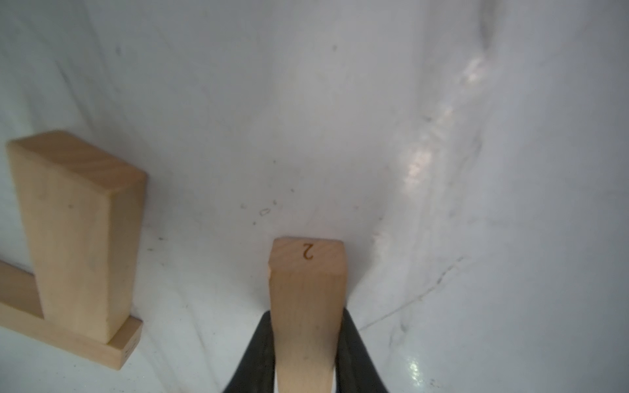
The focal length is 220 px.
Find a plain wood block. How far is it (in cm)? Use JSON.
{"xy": [306, 262], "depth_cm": 6.9}
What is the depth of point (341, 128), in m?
0.060
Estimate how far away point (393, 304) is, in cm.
8.8
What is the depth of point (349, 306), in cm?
9.2
